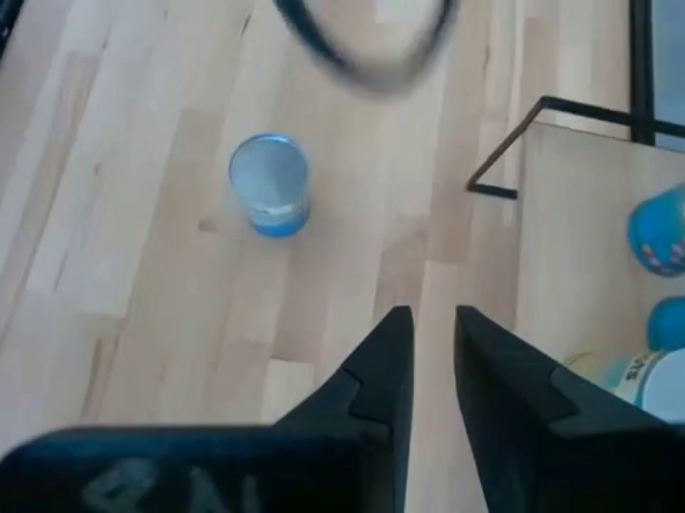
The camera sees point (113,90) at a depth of 0.516m.
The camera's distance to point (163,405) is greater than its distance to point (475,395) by 0.358m.
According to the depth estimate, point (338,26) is 0.553m from the camera.
